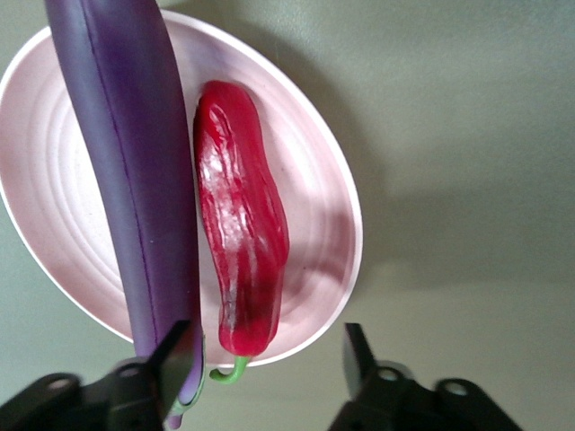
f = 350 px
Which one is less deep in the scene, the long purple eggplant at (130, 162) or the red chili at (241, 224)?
The long purple eggplant.

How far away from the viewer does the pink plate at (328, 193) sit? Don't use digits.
Fifteen centimetres.

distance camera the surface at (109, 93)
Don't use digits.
Eleven centimetres.

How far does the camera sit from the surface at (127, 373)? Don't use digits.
Eleven centimetres.

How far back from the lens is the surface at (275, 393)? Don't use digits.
Twenty-five centimetres.

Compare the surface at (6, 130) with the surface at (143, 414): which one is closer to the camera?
The surface at (143, 414).

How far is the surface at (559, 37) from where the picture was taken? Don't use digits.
Twelve centimetres.

